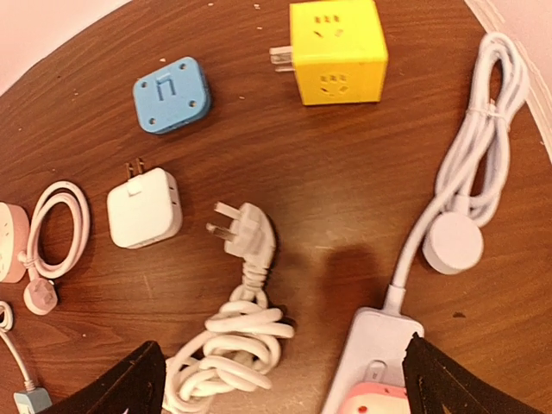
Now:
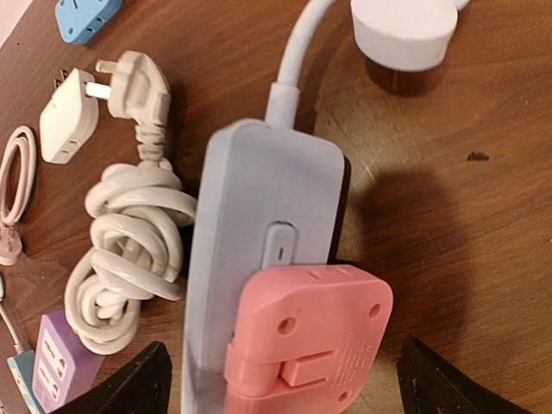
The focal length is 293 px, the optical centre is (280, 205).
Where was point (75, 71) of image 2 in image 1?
[160, 171]
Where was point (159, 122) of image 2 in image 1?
[267, 266]
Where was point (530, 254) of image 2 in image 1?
[478, 366]
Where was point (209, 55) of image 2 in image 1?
[300, 213]
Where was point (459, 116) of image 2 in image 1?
[454, 292]
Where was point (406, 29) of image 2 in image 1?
[446, 265]
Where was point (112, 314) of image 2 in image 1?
[208, 395]
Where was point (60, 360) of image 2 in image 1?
out of view
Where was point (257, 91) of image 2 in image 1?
[336, 256]
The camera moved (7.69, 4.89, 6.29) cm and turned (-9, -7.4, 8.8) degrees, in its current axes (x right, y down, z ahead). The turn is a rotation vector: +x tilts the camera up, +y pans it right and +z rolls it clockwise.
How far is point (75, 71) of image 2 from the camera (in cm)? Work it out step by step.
Match in image 1: (160, 171)
Lens distortion: too large to triangulate
Estimated depth ≈ 16.1 cm
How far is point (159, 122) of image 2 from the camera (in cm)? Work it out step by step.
Match in image 1: (267, 266)
Lens distortion: too large to triangulate
Estimated depth ≈ 12.8 cm
